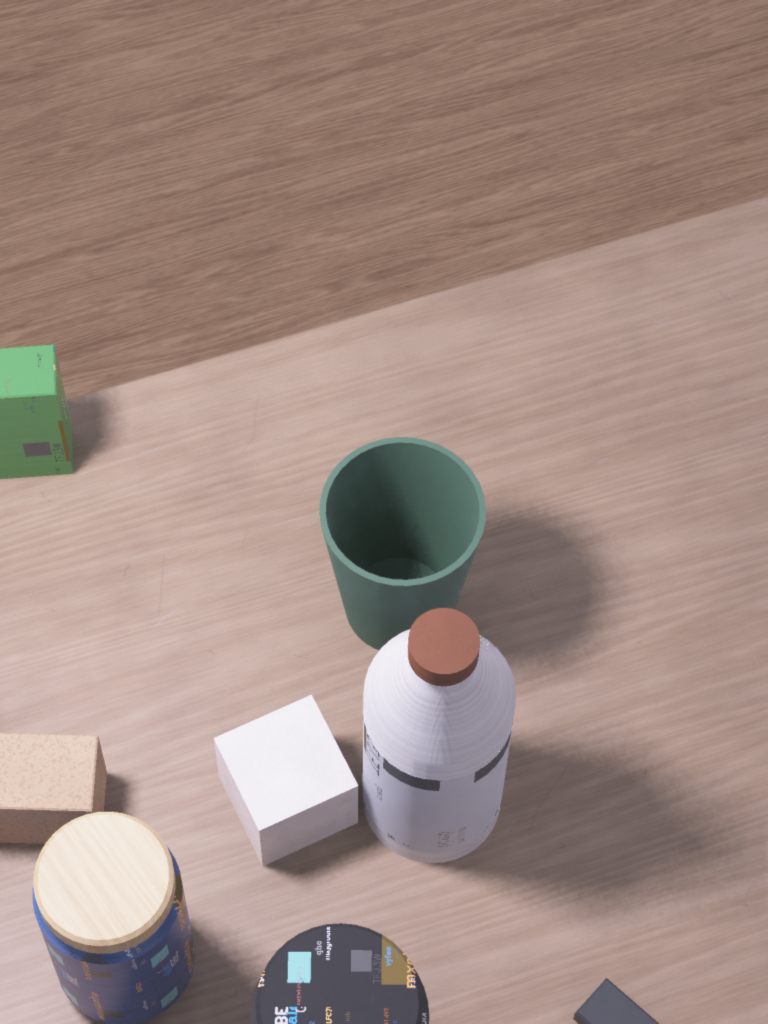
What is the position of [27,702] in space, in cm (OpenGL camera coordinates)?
(-17.4, -9.3, -122.5)

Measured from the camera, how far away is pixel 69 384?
2266 millimetres

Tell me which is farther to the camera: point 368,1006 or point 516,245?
point 516,245

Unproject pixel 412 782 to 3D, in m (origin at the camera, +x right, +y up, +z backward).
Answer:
(0.012, -0.118, -1.100)

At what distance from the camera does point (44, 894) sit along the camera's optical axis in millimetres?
1056

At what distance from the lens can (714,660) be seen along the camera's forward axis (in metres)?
1.24

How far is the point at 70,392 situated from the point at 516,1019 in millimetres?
1206

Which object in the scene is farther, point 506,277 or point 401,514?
point 506,277

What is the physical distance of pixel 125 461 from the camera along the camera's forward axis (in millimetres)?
1286

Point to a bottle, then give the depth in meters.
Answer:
[436, 738], 1.068 meters

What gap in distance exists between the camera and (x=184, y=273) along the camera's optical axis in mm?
2320

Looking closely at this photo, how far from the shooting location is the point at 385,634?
121.2cm

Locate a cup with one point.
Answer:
(400, 532)

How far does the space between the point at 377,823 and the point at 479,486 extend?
165 millimetres

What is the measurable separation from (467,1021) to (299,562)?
24.7 centimetres

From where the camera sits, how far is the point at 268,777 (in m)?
1.16

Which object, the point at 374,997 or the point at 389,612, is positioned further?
the point at 389,612

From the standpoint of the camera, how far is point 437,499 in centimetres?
120.5

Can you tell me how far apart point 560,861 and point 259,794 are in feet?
0.49
